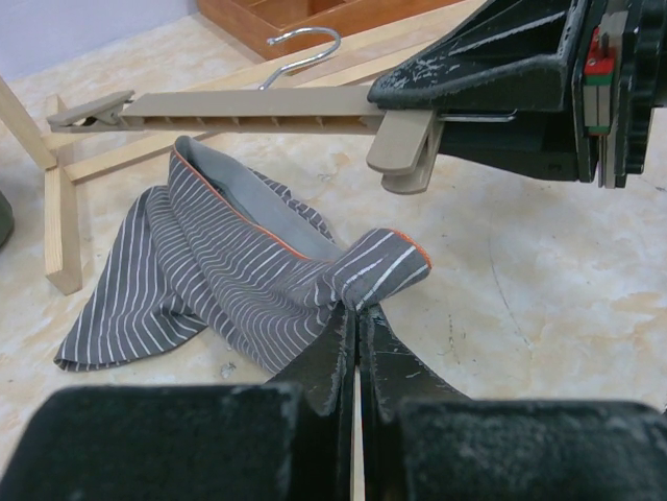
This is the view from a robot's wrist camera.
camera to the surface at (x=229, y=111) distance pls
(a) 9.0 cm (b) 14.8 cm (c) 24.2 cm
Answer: (c) 24.2 cm
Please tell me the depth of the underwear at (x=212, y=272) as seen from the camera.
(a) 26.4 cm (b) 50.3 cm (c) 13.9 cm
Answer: (a) 26.4 cm
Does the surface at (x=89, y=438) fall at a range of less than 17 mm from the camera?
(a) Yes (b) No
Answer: (b) No
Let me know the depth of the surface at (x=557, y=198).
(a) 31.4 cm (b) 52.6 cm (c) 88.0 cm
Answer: (a) 31.4 cm
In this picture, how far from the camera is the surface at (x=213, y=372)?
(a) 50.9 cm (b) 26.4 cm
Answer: (b) 26.4 cm
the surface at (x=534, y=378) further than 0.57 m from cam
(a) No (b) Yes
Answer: (a) No
